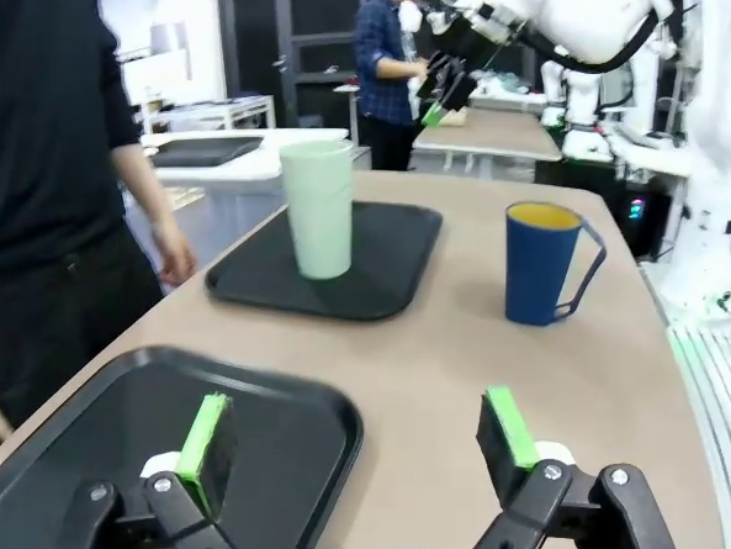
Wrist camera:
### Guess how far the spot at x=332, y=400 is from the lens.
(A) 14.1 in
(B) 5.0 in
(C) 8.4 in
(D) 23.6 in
A

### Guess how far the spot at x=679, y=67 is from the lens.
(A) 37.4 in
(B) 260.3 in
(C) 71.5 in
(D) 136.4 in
D

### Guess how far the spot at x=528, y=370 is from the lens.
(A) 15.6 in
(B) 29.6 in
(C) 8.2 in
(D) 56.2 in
A

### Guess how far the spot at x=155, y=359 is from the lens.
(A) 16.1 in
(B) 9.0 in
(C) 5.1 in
A

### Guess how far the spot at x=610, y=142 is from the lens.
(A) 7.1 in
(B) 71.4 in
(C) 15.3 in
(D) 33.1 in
B

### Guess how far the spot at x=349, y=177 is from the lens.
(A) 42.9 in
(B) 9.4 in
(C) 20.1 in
C

